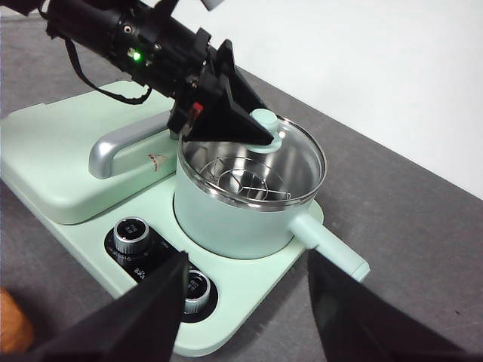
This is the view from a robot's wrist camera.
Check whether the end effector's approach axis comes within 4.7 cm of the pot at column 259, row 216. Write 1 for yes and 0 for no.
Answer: 0
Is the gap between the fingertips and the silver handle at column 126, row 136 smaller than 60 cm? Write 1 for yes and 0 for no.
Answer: 1
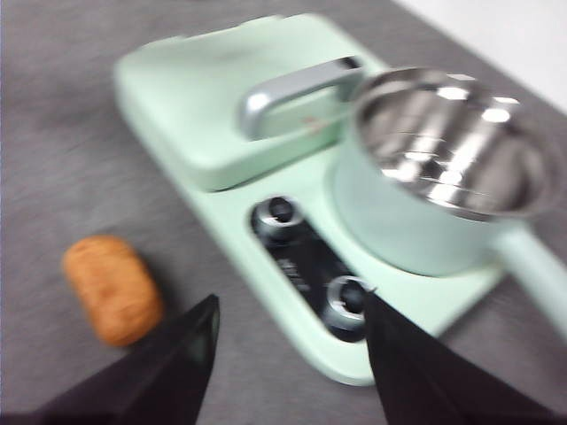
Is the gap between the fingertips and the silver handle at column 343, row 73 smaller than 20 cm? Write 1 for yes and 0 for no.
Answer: 0
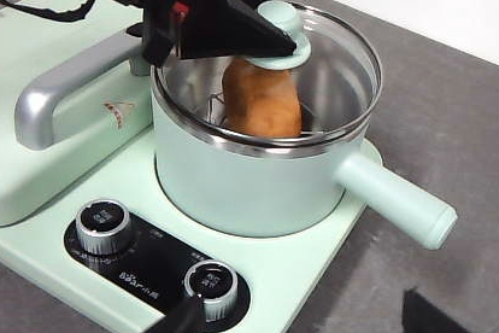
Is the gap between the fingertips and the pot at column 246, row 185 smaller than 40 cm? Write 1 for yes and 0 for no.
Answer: 1
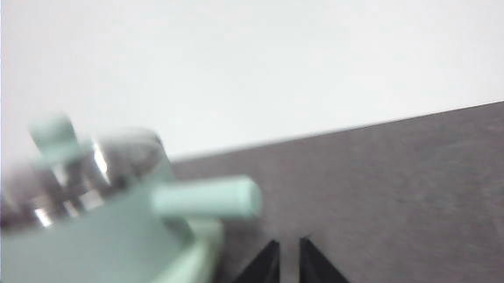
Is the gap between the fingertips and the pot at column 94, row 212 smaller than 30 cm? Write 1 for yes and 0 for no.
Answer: 1
